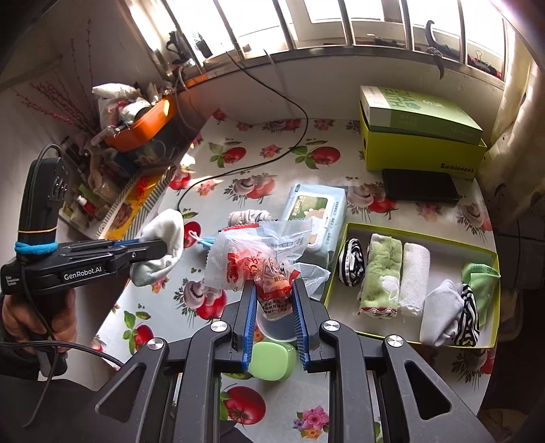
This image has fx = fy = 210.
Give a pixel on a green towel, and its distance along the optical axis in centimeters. (x=379, y=275), 24.1 cm
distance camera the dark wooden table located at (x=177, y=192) I don't see a dark wooden table.
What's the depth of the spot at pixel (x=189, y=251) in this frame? Roughly 41.3 cm.
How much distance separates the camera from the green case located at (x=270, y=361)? Roughly 21.0 cm.
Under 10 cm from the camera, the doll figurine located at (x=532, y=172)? No doll figurine in view, so I can't say.
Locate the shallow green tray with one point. (x=350, y=235)
